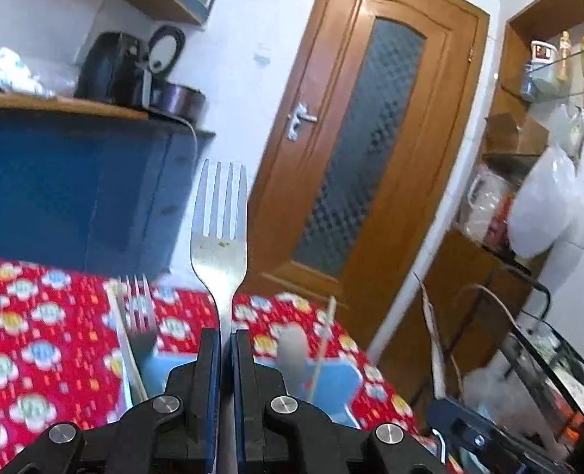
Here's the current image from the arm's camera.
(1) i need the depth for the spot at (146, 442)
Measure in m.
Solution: 0.059m
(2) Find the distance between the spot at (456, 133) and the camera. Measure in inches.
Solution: 56.4in
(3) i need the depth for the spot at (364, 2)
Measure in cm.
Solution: 131.7cm
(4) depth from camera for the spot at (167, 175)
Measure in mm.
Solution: 1274mm
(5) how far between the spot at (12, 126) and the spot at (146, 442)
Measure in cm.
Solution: 68.0cm
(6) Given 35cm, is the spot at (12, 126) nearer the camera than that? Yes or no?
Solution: No
